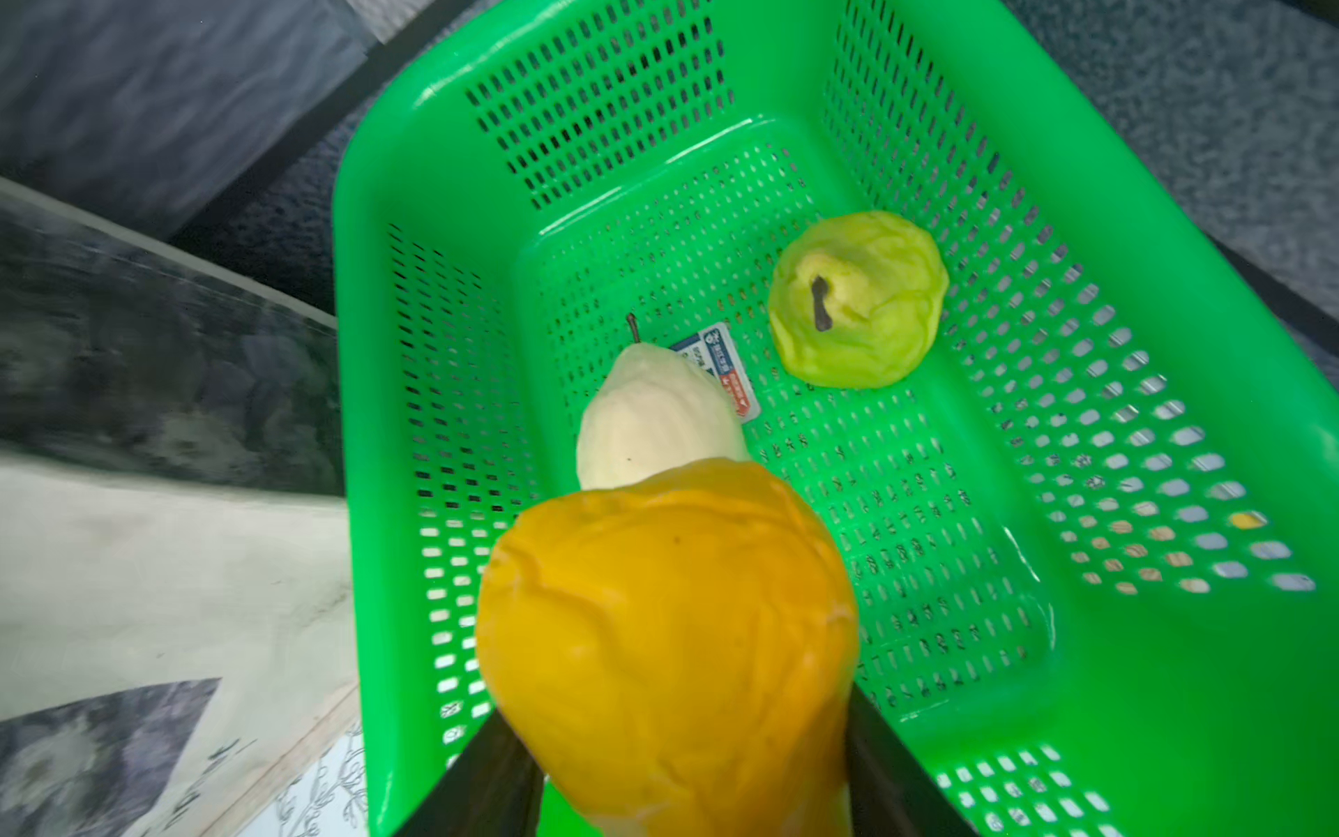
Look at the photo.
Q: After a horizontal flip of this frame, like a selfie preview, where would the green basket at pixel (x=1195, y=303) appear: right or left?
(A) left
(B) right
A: A
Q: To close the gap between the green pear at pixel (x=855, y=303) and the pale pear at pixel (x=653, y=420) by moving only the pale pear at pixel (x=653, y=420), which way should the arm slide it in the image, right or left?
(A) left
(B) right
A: B
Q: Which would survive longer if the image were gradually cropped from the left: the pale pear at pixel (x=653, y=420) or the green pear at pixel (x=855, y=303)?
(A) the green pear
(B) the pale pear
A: A
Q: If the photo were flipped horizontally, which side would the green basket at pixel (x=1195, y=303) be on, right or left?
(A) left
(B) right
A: A
